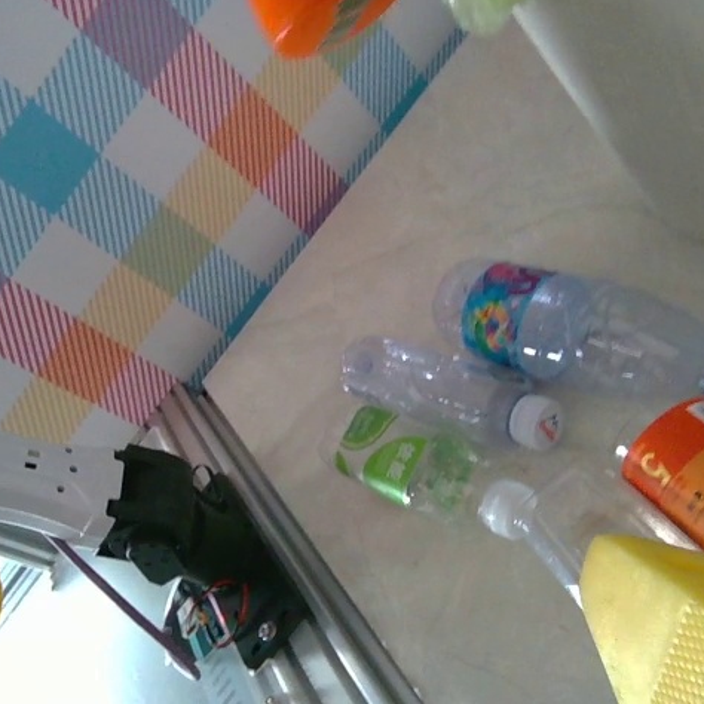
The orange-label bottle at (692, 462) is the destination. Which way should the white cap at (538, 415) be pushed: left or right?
right
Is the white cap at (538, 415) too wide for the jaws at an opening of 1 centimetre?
yes
